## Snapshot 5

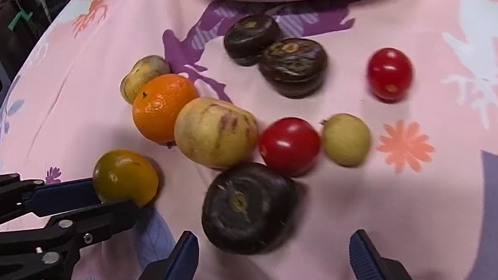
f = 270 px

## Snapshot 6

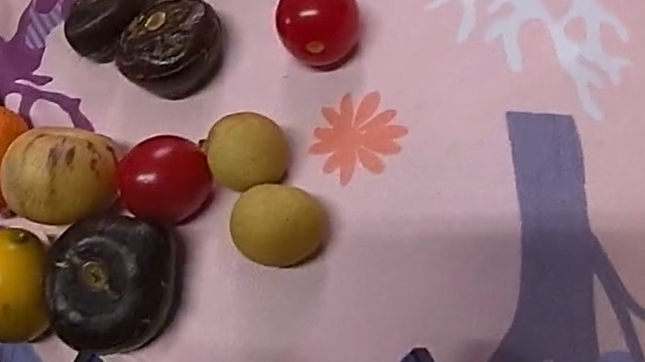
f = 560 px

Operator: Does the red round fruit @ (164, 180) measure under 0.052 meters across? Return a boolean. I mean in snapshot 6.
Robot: true
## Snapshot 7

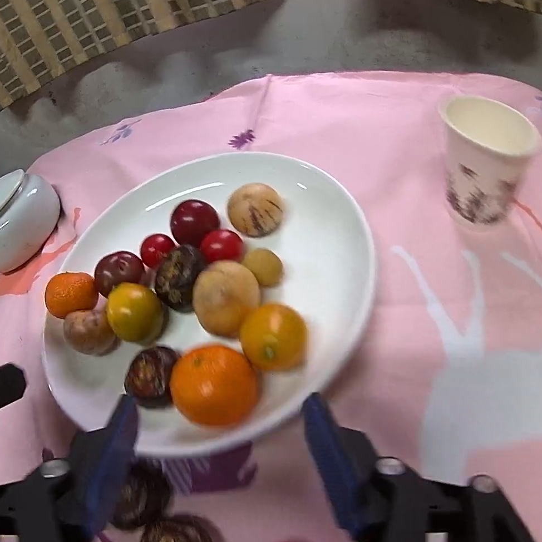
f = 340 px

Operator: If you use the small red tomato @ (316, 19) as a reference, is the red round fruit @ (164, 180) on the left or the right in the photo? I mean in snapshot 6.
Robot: left
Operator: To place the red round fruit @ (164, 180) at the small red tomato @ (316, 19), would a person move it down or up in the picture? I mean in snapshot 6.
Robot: up
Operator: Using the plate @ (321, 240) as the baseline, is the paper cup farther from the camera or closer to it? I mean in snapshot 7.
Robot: closer
